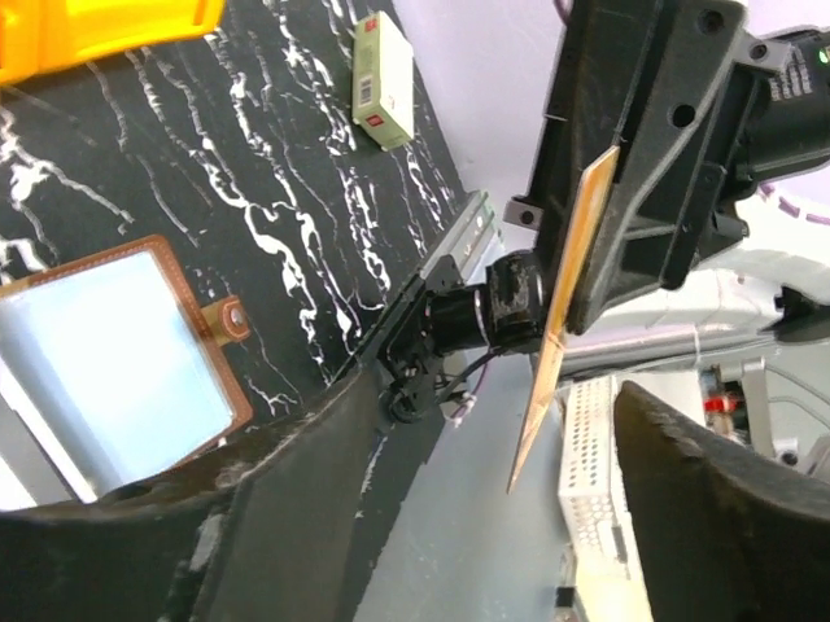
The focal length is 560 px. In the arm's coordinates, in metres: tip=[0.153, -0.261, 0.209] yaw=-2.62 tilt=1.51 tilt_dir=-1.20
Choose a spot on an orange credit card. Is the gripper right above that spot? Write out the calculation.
Orange credit card: at (560, 311)
Going straight down, the gripper lands at: (34, 458)
Error right in the picture ≈ 0.012 m
Error up in the picture ≈ 0.024 m
Picture right, in the arm's axes = (cos(yaw), sin(yaw)) = (cos(-2.62), sin(-2.62)) = (-0.867, -0.498)
Picture up, in the arm's axes = (-sin(yaw), cos(yaw)) = (0.498, -0.867)
Move = error right × picture right + error up × picture up = 0.012 × (-0.867, -0.498) + 0.024 × (0.498, -0.867) = (0.002, -0.027) m
New position = tip + move = (0.153, -0.261) + (0.002, -0.027) = (0.155, -0.288) m
Distance to move = √(0.002² + (-0.027)²) = 0.027 m
Lined up (within 0.02 m)? 0.027 ≥ 0.02, so no
